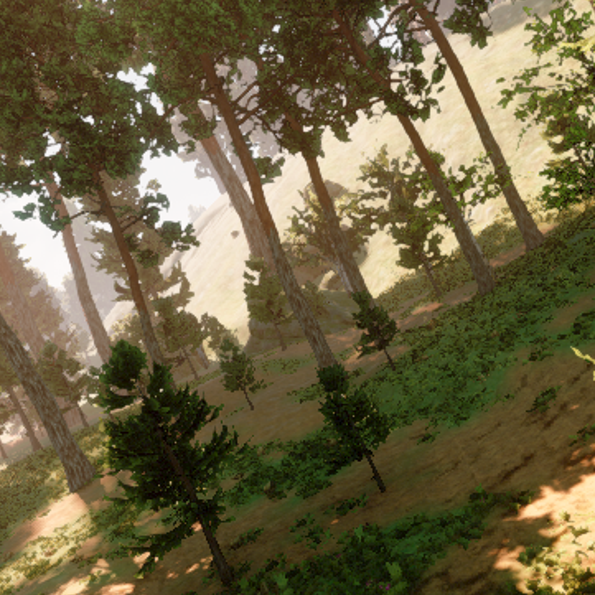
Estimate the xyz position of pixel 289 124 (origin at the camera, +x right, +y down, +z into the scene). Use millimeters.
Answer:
(-345, -8802, 26875)

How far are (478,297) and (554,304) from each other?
544 centimetres

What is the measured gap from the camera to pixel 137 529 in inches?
746

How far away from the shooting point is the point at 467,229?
2463 cm

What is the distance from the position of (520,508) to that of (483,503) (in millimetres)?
758

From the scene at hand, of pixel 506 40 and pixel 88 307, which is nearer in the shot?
pixel 88 307

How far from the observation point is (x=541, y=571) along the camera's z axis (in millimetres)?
7861

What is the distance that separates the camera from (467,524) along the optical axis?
10.3m

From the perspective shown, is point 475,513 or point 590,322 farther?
point 590,322

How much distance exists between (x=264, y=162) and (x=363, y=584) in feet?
67.8

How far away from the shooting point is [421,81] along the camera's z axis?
21014mm

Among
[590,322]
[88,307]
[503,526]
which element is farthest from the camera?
[88,307]

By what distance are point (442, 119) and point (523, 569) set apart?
5382cm

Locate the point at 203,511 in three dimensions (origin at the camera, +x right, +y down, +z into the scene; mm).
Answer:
(-1964, 4562, 11354)

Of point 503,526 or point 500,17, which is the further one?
point 500,17

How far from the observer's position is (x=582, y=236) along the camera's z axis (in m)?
22.9

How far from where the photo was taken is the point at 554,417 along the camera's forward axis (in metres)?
12.8

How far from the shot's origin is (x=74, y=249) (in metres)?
45.0

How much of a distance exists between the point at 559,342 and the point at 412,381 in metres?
5.77

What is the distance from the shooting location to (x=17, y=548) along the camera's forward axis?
22.5m

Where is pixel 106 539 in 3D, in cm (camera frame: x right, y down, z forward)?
(-680, 871, 1935)

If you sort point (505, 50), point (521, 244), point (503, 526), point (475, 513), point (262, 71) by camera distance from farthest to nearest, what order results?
1. point (505, 50)
2. point (521, 244)
3. point (262, 71)
4. point (475, 513)
5. point (503, 526)

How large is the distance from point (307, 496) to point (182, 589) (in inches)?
165
